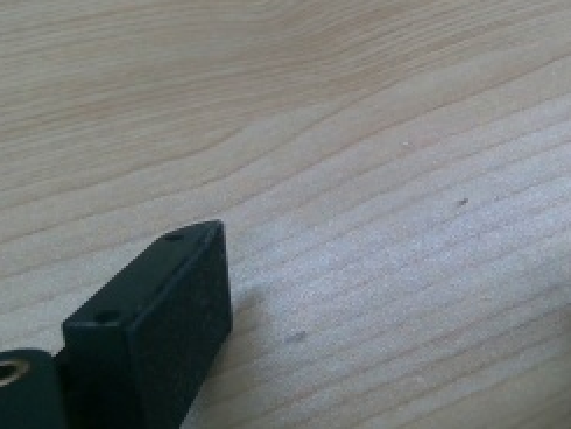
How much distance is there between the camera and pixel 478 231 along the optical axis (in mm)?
110

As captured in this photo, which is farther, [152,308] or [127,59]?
[127,59]

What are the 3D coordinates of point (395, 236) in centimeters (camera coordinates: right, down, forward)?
(2.5, 0.5, 11.2)

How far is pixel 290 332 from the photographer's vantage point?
10.5 cm

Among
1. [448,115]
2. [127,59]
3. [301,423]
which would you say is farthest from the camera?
[127,59]

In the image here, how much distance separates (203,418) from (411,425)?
4.0 centimetres

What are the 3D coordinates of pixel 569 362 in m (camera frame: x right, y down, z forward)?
(0.057, 0.030, 0.094)

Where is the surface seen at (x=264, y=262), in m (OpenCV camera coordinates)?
(-0.004, 0.011, 0.114)

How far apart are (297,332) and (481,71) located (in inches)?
3.38

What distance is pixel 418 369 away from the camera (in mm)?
98

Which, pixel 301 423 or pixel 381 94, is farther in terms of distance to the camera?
pixel 381 94

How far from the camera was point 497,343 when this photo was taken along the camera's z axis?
97 millimetres

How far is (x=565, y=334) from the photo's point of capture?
0.316 ft

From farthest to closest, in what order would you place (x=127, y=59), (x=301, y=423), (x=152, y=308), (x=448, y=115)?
(x=127, y=59), (x=448, y=115), (x=301, y=423), (x=152, y=308)

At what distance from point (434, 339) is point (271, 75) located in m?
0.08

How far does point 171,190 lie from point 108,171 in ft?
0.06

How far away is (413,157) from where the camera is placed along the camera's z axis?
121 millimetres

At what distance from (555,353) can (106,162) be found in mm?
113

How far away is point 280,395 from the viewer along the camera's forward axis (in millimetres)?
100

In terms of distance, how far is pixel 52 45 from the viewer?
0.511ft

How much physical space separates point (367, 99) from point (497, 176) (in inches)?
1.56

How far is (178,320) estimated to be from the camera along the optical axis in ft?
0.23

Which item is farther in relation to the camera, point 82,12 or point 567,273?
point 82,12
